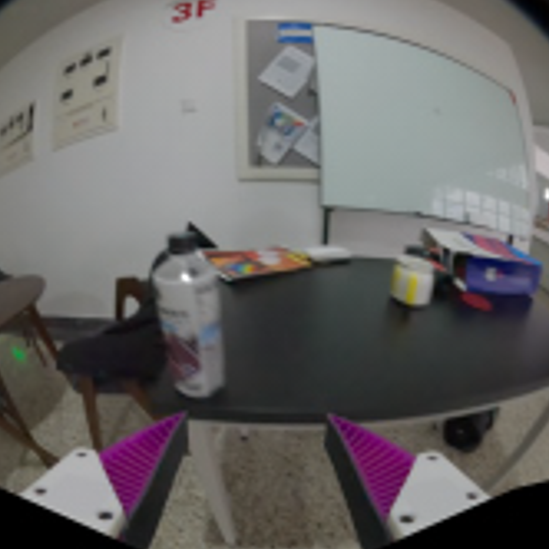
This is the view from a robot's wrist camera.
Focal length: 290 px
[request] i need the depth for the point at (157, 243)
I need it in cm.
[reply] 162.3
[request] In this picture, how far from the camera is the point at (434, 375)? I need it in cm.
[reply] 35.4
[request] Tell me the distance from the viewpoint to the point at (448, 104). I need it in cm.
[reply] 95.0
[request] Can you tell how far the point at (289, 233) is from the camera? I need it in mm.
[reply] 1590
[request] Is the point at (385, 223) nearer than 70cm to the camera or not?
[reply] No.
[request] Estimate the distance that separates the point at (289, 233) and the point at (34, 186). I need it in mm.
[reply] 1839
